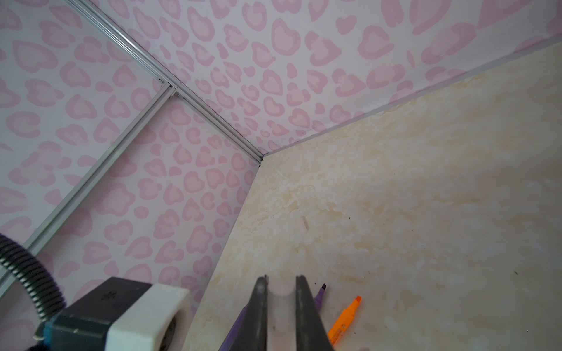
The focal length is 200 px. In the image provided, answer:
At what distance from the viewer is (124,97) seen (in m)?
0.591

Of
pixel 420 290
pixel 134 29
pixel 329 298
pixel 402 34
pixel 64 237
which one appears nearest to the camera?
pixel 420 290

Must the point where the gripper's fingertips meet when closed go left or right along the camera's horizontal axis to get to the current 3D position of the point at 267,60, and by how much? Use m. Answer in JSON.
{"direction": "left", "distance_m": 0.030}

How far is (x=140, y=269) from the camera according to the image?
56.9 centimetres

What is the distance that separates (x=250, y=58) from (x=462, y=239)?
1.785 feet

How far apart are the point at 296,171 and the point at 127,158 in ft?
1.639

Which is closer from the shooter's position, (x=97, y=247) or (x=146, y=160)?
(x=97, y=247)

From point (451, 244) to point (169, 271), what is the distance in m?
0.697

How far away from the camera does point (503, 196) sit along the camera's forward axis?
0.232m

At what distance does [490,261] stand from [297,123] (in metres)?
0.517

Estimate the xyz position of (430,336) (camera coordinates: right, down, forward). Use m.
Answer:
(0.165, 0.165, 0.215)

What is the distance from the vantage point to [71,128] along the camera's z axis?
50.9 cm

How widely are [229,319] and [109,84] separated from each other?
0.687 m

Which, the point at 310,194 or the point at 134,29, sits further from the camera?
the point at 134,29

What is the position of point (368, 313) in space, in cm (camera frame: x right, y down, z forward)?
(12.1, 17.4, 26.6)

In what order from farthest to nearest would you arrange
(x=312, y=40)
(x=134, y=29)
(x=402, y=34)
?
(x=134, y=29) → (x=312, y=40) → (x=402, y=34)

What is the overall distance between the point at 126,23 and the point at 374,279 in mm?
844

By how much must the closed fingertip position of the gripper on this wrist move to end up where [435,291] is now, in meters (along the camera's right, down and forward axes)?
(0.185, 0.076, 0.137)

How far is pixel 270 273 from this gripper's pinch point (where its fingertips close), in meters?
0.370

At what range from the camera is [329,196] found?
1.404 ft

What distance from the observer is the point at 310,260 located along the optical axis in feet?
1.237

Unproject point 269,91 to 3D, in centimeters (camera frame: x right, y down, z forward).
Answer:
(-3.0, -23.4, 57.6)

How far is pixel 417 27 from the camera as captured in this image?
34.8 centimetres

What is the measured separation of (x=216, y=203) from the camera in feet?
2.406

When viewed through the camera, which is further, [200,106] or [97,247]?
[200,106]

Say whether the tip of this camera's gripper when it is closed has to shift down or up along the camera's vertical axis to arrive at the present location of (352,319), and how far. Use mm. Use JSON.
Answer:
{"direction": "down", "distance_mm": 135}

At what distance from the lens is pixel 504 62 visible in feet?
1.047
